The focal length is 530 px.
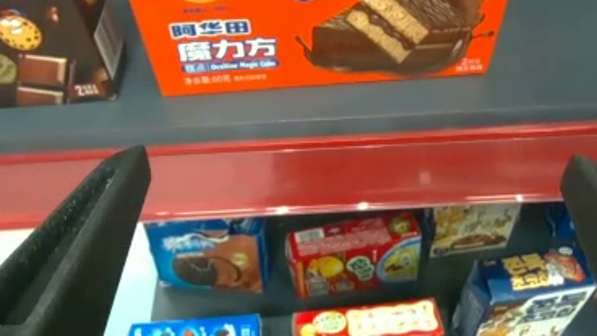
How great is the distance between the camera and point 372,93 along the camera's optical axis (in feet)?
0.854

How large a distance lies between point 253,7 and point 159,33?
45 mm

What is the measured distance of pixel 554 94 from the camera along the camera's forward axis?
0.827 ft

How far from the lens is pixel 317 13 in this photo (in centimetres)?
23.8

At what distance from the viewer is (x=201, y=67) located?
25.8 cm

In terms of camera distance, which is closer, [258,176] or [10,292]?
[10,292]

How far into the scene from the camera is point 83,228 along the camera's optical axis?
9.8 centimetres

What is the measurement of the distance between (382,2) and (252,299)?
1.483ft

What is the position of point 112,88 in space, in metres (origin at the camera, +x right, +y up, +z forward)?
(-0.093, 0.039, 0.269)

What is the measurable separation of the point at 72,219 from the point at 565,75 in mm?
245

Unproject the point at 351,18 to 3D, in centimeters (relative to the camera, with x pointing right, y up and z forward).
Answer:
(2.4, 6.6, 24.0)

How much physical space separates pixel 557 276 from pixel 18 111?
1.421 feet

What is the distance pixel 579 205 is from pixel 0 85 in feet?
0.861

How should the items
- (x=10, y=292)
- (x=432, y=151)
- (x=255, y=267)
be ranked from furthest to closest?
(x=255, y=267)
(x=432, y=151)
(x=10, y=292)

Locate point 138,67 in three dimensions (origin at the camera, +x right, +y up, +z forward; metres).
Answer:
(-0.085, 0.053, 0.286)

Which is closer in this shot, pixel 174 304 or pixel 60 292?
pixel 60 292

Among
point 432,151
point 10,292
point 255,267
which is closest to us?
point 10,292

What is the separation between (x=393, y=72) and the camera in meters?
0.262

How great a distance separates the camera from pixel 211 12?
0.236 metres

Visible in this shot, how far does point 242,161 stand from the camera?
250mm

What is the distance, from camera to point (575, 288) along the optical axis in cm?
44.8

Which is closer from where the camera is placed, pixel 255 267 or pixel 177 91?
pixel 177 91

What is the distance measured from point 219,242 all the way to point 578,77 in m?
0.407
